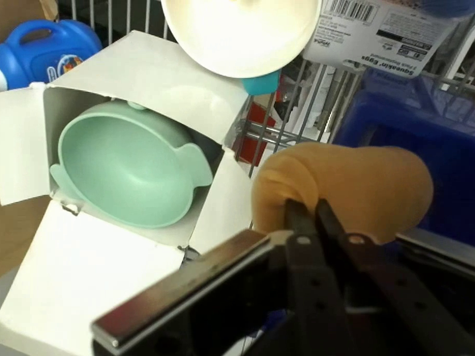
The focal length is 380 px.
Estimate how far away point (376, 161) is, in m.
0.18
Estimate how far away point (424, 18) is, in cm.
29.2
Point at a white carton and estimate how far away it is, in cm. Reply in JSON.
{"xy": [97, 259], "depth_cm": 35.8}
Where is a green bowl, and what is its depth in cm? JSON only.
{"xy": [131, 168], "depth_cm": 35.2}
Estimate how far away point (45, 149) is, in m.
0.32
